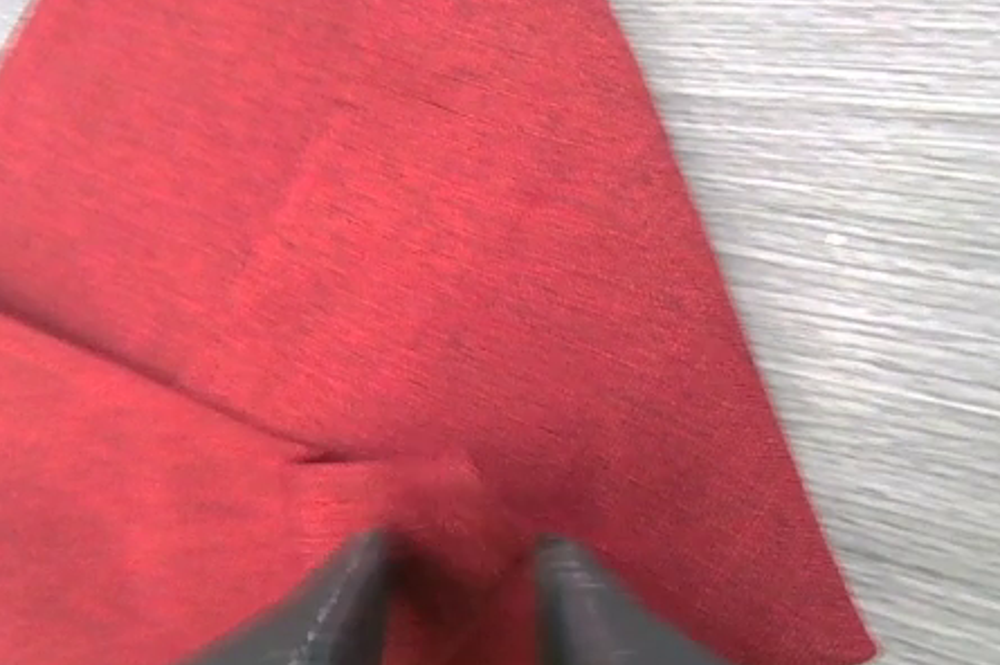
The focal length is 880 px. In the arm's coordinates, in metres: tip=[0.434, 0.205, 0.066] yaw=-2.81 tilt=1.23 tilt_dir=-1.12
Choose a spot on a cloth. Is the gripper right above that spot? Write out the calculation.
Cloth: at (304, 246)
Going straight down, the gripper lands at: (509, 592)
Offset right in the image ≈ -0.059 m
Offset up in the image ≈ 0.096 m
Image right, in the arm's axes = (cos(yaw), sin(yaw)) = (cos(-2.81), sin(-2.81)) = (-0.946, -0.326)
Image up, in the arm's axes = (-sin(yaw), cos(yaw)) = (0.326, -0.946)
Move = offset right * image right + offset up * image up = -0.059 * (-0.946, -0.326) + 0.096 * (0.326, -0.946) = (0.087, -0.072) m
Goal = tip + move = (0.434, 0.205) + (0.087, -0.072) = (0.521, 0.133) m
Distance to move = sqrt(0.087^2 + (-0.072)^2) = 0.113 m
Lined up (within 0.02 m)? 0.113 >= 0.02, so no
